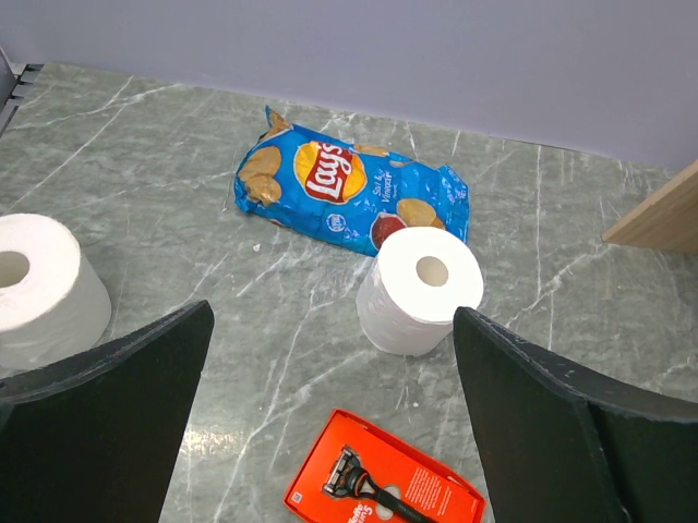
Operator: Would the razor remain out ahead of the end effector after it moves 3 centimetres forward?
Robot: No.
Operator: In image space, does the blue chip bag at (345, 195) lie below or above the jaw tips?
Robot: Above.
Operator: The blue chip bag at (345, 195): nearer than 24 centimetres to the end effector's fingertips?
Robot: No.
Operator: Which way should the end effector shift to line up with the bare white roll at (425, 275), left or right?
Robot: Right.
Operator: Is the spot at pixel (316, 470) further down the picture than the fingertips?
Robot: Yes.
